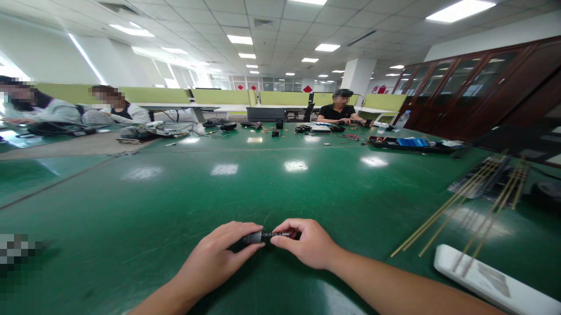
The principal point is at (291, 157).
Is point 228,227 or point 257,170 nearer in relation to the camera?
point 228,227

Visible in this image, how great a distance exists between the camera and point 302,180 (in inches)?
19.67

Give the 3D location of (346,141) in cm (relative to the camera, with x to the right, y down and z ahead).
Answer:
(37.8, -14.9, 92.8)

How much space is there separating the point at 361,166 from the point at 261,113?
1.42 m

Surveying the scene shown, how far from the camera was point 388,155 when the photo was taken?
0.74 meters

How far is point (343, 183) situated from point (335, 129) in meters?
0.80

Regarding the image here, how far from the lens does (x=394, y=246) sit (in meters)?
0.29

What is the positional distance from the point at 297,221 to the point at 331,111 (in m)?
1.79

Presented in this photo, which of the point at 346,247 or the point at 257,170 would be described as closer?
the point at 346,247

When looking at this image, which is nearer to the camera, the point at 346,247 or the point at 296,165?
the point at 346,247

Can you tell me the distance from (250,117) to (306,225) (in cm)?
165.9

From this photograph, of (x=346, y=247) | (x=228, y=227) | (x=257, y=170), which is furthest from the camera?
(x=257, y=170)

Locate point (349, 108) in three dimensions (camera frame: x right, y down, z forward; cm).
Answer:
(69.1, -78.7, 162.6)

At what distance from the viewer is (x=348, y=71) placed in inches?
200.17

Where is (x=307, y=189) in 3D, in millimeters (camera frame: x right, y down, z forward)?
(56, 141, 455)

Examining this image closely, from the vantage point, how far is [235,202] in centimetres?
39.1

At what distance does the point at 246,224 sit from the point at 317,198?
22.5cm

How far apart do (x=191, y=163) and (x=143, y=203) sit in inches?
10.68

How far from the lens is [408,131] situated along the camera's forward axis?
4.247ft

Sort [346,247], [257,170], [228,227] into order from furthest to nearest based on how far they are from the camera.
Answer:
[257,170], [346,247], [228,227]

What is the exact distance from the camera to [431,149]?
0.82m

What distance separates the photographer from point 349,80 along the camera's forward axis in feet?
17.75

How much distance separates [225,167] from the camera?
22.91 inches
